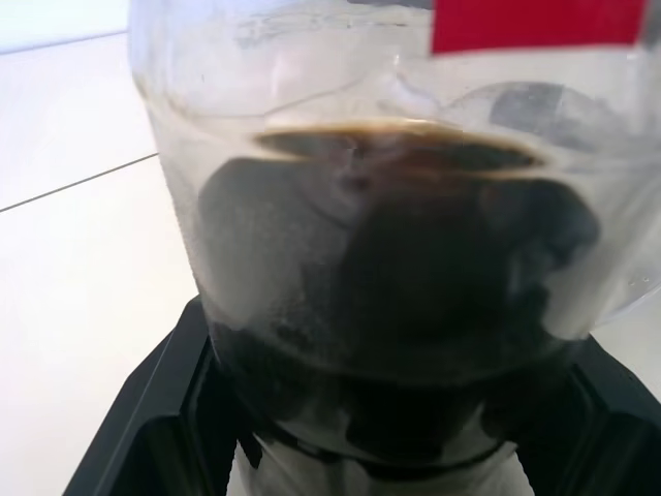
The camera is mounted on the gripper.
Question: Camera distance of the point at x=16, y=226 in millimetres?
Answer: About 180 millimeters.

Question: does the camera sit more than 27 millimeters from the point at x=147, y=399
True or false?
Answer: True.

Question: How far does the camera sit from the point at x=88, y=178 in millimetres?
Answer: About 209 millimeters.

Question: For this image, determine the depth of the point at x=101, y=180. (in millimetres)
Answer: About 207 millimeters.

